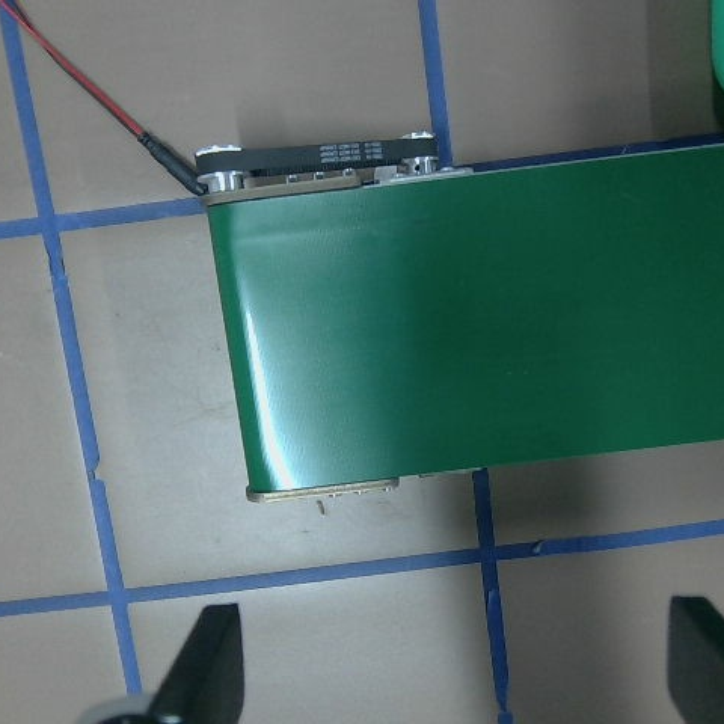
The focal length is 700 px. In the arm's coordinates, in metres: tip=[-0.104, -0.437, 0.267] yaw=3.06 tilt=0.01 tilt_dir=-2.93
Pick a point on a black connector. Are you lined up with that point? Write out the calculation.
Black connector: at (177, 166)
Spot straight below the gripper: (417, 433)
Gap right in the picture ≈ -0.135 m
Gap up in the picture ≈ 0.149 m
Picture right, in the arm's axes = (cos(yaw), sin(yaw)) = (cos(3.06), sin(3.06)) = (-0.997, 0.082)
Picture up, in the arm's axes = (-sin(yaw), cos(yaw)) = (-0.082, -0.997)
Move = gap right * picture right + gap up * picture up = -0.135 * (-0.997, 0.082) + 0.149 * (-0.082, -0.997) = (0.122, -0.160) m
New position = tip + move = (-0.104, -0.437) + (0.122, -0.160) = (0.018, -0.597) m
Length of the move = sqrt(0.122^2 + (-0.160)^2) = 0.201 m
Lined up (within 0.02 m)? 0.201 >= 0.02, so no
